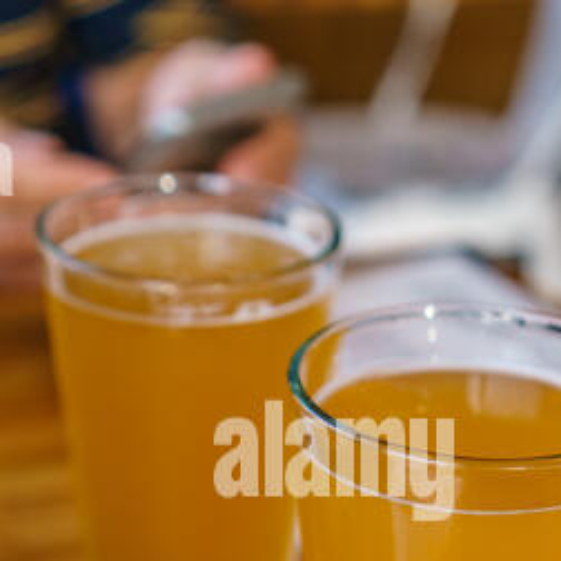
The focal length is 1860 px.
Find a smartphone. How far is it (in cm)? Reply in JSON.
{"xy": [214, 125], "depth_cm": 76.4}
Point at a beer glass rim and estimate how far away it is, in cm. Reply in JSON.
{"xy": [197, 190], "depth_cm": 58.6}
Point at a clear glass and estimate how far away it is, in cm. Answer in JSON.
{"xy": [159, 406], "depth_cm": 53.5}
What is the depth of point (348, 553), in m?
0.463
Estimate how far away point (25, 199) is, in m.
0.868
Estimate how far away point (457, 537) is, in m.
0.447
